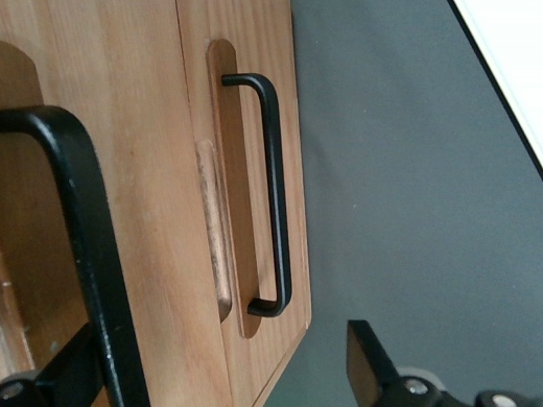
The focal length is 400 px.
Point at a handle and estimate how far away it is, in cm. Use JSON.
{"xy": [64, 140], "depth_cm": 11.6}
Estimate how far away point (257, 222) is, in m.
0.298
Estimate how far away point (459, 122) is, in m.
0.316
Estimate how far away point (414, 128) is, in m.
0.333
